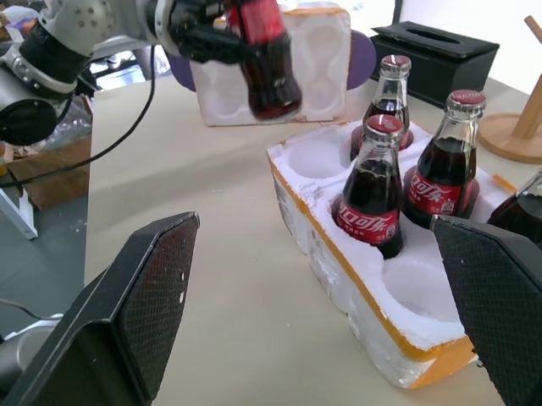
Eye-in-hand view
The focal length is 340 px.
From this vantage point, how far off is pixel (84, 39)? A rough figure will do. Tell me briefly. -> 315 mm or so.
Judging from the image, how far is the taped box at (326, 58) from pixel (334, 113)? A rough figure will do. Answer in a sentence. (Use "absent" if it's out of view.) -> I get 101 mm.
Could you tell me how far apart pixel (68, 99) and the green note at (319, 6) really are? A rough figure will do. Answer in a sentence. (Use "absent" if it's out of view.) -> absent
Estimate the camera's range to pixel (376, 328). A rough figure will do. Answer in a sentence. -> That's 245 mm.
